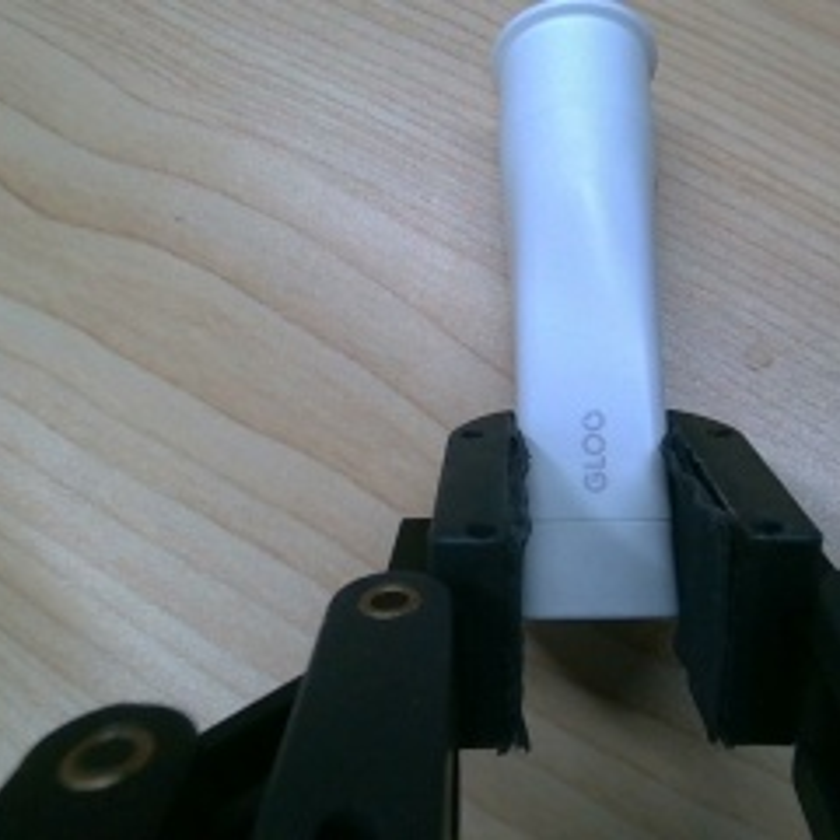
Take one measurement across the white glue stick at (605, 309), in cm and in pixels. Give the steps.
Physical size ≈ 1.6 cm
Edge pixels: (515, 313), (655, 307)
Size in pixels = √((655 - 515)² + (313 - 307)²) = 140 px
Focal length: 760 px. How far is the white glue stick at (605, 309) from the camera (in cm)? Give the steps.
Depth = focal length × physical size / size in pixels = 760 × 1.6 / 140 = 8.7 cm
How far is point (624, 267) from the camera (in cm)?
8.4
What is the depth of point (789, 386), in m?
0.119
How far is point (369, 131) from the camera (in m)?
0.136
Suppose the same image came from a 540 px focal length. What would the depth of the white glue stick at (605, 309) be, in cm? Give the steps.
Depth = focal length × physical size / size in pixels = 540 × 1.6 / 140 = 6.2 cm
